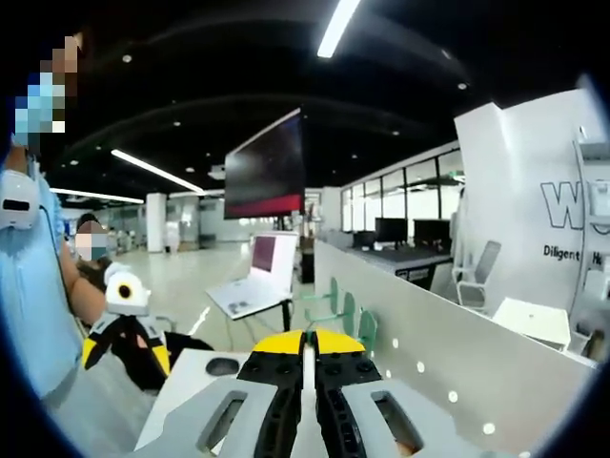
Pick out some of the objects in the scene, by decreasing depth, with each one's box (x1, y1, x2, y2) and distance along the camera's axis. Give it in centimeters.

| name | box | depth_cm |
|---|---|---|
| black computer monitor | [414, 219, 451, 251] | 285.5 |
| black computer monitor | [353, 231, 376, 249] | 282.4 |
| black computer monitor | [376, 218, 407, 242] | 271.7 |
| dark desk | [348, 247, 453, 290] | 192.1 |
| white laptop | [207, 231, 298, 320] | 82.9 |
| large black television | [224, 110, 305, 219] | 68.0 |
| black computer mouse | [206, 358, 240, 377] | 42.4 |
| green chair | [301, 278, 344, 331] | 22.8 |
| green chair | [356, 308, 377, 355] | 12.9 |

